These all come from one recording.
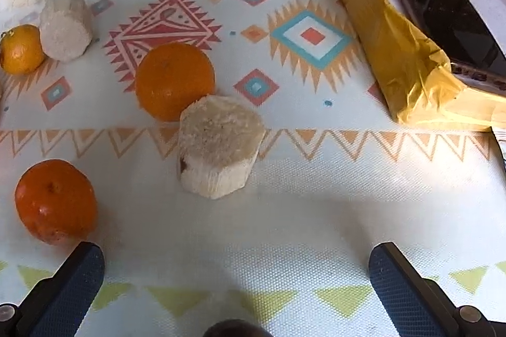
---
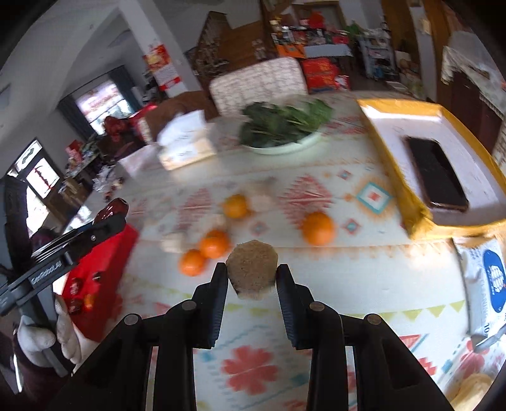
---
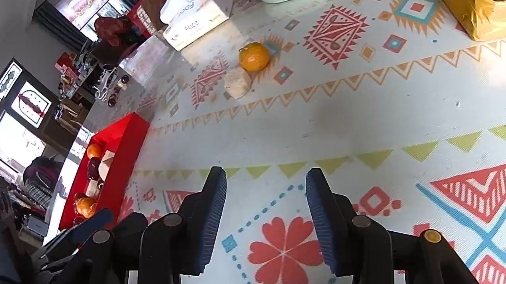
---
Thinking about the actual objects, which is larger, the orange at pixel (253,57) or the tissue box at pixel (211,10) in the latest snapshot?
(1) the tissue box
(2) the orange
1
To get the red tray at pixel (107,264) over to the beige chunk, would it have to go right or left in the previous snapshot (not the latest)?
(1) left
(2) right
2
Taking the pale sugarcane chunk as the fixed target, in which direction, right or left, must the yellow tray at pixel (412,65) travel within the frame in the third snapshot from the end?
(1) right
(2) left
2
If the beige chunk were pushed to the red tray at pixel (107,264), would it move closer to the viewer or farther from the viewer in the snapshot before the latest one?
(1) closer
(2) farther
2
